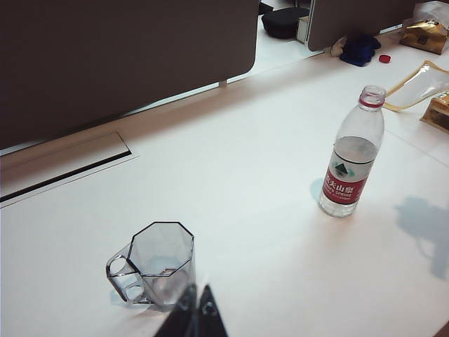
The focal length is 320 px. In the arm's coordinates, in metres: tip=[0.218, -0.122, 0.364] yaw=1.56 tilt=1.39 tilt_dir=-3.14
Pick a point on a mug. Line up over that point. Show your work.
Mug: pixel (156, 263)
Spot straight below the gripper: below the image
Error right in the image ≈ -0.114 m
Error up in the image ≈ 0.219 m
Image right, in the arm's axes = (cos(yaw), sin(yaw)) = (cos(1.56), sin(1.56)) = (0.011, 1.000)
Image up, in the arm's axes = (-sin(yaw), cos(yaw)) = (-1.000, 0.011)
Move = error right × image right + error up × image up = -0.114 × (0.011, 1.000) + 0.219 × (-1.000, 0.011) = (-0.220, -0.112) m
Target = tip + move = (0.218, -0.122) + (-0.220, -0.112) = (-0.002, -0.234) m
Length of the move = √((-0.220)² + (-0.112)²) = 0.247 m
Already lined up (within 0.02 m)? 0.247 ≥ 0.02, so no
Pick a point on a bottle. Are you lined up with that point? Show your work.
Bottle: pixel (351, 165)
Spot straight below the gripper: below the image
Error right in the image ≈ 0.171 m
Error up in the image ≈ 0.317 m
Image right, in the arm's axes = (cos(yaw), sin(yaw)) = (cos(1.56), sin(1.56)) = (0.011, 1.000)
Image up, in the arm's axes = (-sin(yaw), cos(yaw)) = (-1.000, 0.011)
Move = error right × image right + error up × image up = 0.171 × (0.011, 1.000) + 0.317 × (-1.000, 0.011) = (-0.315, 0.174) m
Target = tip + move = (0.218, -0.122) + (-0.315, 0.174) = (-0.097, 0.052) m
Length of the move = √((-0.315)² + 0.174²) = 0.360 m
Lined up (within 0.02 m)? 0.360 ≥ 0.02, so no
